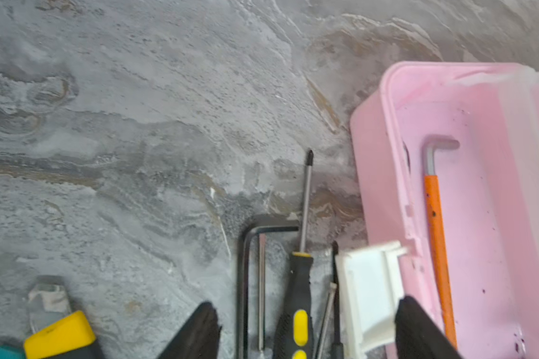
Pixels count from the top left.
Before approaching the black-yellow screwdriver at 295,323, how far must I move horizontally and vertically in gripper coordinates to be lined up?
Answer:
0.006 meters left, 0.113 meters down.
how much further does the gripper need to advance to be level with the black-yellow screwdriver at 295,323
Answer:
0.077 meters forward.
